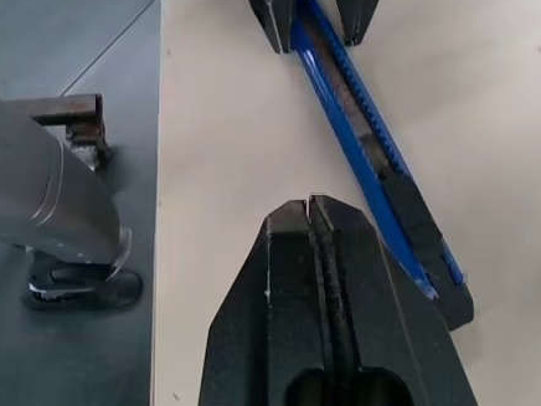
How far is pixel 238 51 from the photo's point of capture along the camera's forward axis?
0.154 meters

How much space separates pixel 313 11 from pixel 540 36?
8.0 cm

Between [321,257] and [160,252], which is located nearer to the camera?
[321,257]

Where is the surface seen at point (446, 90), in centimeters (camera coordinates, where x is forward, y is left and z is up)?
(15.3, -5.6, 3.6)

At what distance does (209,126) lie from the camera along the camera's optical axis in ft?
0.475

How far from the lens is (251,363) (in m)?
0.061

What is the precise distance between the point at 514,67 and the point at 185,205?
0.116m

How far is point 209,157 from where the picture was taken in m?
0.141

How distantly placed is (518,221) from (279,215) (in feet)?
0.283

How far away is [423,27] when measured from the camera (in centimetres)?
16.1

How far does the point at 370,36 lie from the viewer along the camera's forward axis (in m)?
0.160

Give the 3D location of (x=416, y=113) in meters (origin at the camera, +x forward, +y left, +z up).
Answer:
(0.150, -0.045, 0.028)

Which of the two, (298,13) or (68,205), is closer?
(298,13)

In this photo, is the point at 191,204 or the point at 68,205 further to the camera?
the point at 68,205

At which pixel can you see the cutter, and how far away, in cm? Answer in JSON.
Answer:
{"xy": [375, 143], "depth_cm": 14.2}

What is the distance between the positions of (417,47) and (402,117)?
0.090 ft

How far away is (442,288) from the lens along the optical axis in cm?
12.5

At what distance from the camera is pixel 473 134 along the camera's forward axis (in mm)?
147
